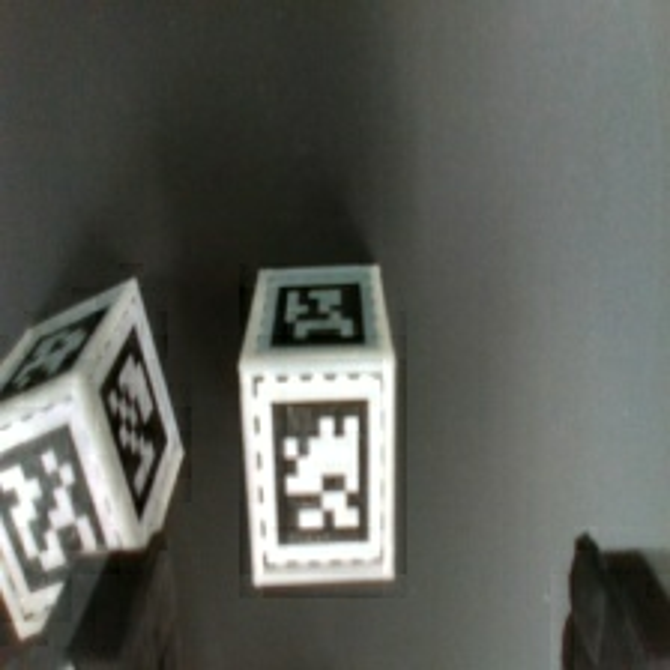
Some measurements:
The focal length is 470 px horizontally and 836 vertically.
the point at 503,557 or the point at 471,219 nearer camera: the point at 471,219
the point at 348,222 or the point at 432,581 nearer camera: the point at 348,222
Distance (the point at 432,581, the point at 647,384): 6.7 cm
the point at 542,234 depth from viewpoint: 11.9 cm
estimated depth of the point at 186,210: 11.6 cm
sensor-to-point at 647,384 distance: 13.0 cm
